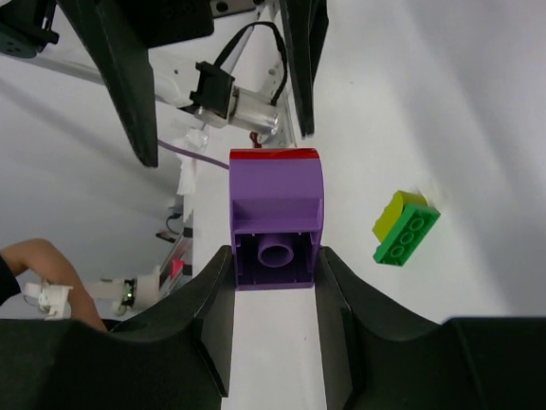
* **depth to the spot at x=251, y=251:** 5.7 inches
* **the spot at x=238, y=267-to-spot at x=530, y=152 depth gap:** 4.6 inches
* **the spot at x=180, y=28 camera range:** 7.8 inches
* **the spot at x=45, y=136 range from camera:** 47.2 inches
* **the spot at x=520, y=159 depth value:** 10.3 inches
